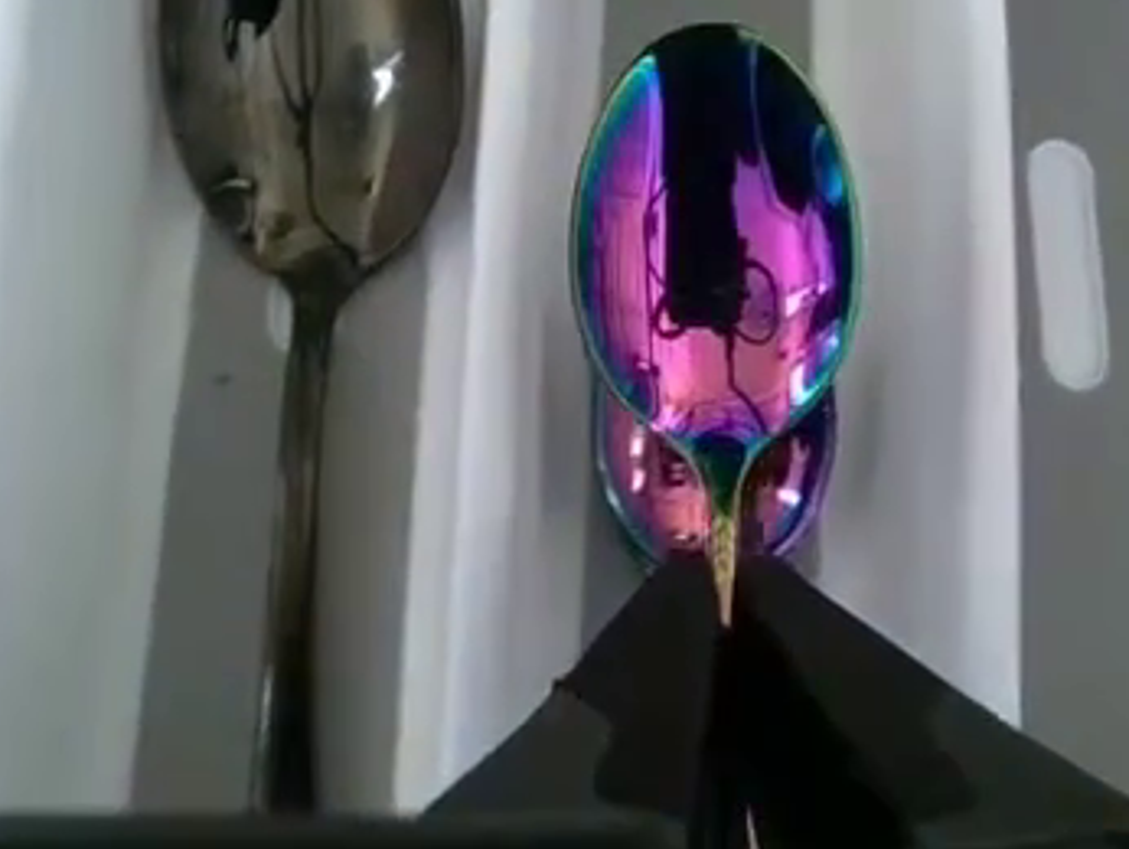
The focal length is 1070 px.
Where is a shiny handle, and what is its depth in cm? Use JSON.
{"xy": [282, 788], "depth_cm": 13.8}
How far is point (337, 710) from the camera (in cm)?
14.2
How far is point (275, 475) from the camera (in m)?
0.15
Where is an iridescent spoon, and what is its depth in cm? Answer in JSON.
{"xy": [716, 226], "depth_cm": 10.9}
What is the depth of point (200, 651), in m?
0.14
